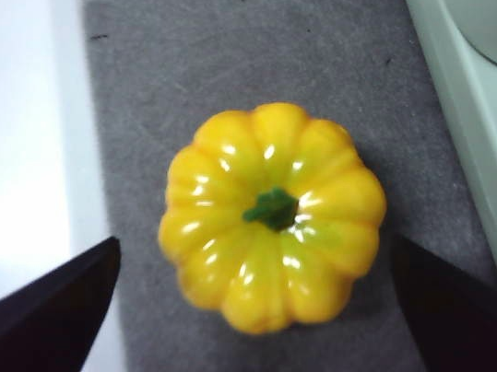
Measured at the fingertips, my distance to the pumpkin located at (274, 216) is 1.2 cm.
